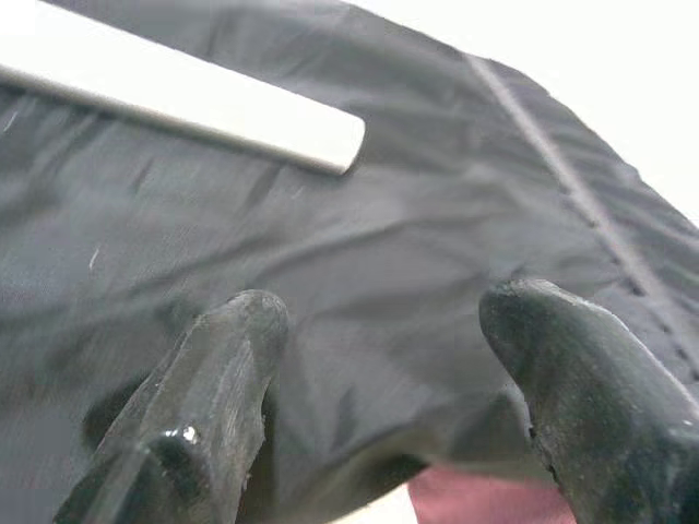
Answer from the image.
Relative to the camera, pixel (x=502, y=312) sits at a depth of 9.5 cm.
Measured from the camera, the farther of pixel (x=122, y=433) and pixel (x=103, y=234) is pixel (x=103, y=234).
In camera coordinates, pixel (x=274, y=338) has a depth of 9.1 cm.
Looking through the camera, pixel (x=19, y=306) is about 10.7 cm away.
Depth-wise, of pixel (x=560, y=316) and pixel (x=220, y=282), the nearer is pixel (x=560, y=316).
